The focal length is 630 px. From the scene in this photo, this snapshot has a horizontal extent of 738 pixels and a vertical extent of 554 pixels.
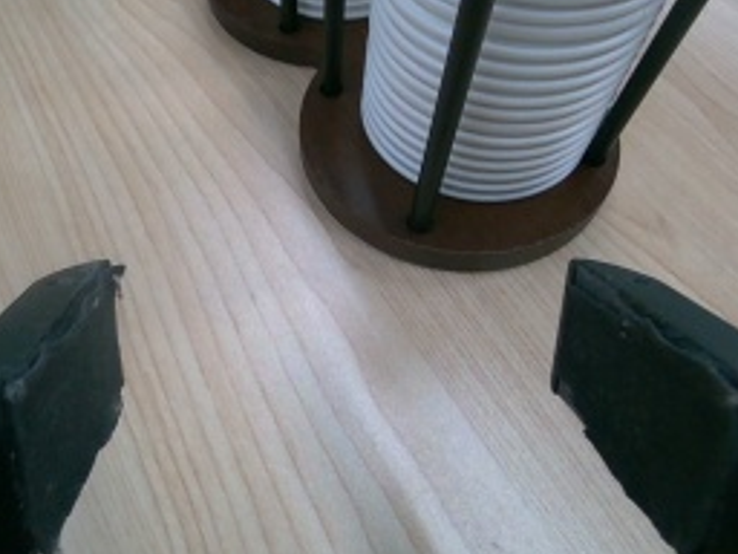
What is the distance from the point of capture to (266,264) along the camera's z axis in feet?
0.652

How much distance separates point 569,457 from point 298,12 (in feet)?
0.589

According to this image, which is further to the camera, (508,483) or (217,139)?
(217,139)

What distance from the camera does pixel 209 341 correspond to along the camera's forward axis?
0.184 meters

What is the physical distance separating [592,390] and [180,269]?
0.137 metres

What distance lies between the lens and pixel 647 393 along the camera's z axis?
0.277 feet

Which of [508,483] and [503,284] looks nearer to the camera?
[508,483]

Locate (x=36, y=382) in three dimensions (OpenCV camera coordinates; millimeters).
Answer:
(-37, 12, 65)

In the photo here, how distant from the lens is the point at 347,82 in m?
0.225

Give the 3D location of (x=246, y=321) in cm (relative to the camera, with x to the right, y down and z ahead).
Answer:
(-3.8, 1.4, 18.8)

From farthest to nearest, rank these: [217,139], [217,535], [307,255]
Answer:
[217,139], [307,255], [217,535]

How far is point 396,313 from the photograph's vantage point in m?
0.194

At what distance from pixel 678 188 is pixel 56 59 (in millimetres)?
239

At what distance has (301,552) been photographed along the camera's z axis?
158mm

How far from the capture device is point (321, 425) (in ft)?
0.572

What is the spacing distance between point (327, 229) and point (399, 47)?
0.062 metres

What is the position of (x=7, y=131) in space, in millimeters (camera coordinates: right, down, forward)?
(-136, -55, 218)

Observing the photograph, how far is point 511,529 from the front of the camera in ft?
0.543

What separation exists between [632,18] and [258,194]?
119 millimetres

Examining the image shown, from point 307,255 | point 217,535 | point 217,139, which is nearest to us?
point 217,535

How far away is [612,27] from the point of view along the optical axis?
153mm

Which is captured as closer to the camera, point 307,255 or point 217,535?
point 217,535
